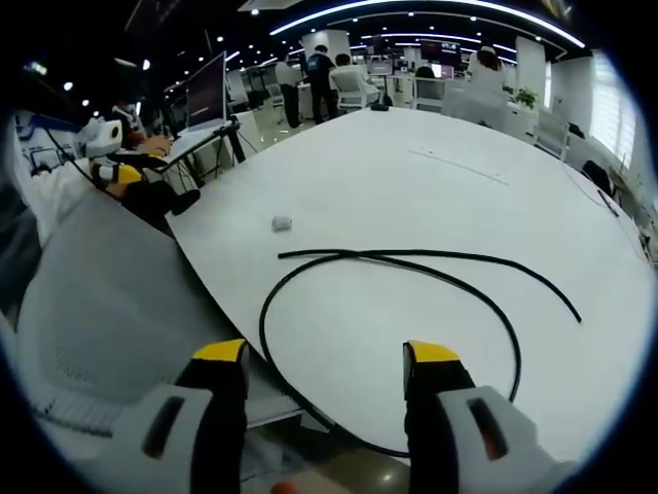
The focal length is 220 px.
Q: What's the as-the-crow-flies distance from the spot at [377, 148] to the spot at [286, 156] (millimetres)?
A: ~269 millimetres
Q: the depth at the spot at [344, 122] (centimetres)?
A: ~79.7 centimetres
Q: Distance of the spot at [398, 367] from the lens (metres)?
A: ~0.187 metres
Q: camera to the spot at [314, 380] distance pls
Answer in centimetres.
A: ~19.1 centimetres
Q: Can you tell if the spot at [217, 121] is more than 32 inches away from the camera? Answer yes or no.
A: No
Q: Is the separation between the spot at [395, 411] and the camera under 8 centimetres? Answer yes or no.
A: No
